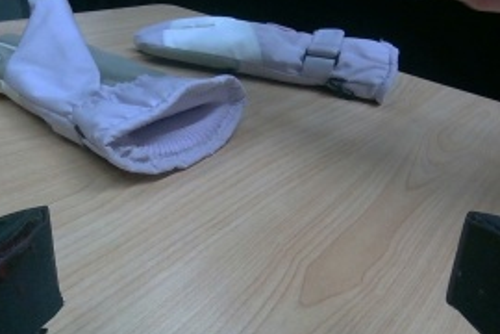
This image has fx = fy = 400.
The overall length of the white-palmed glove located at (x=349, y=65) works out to 22.6 cm.
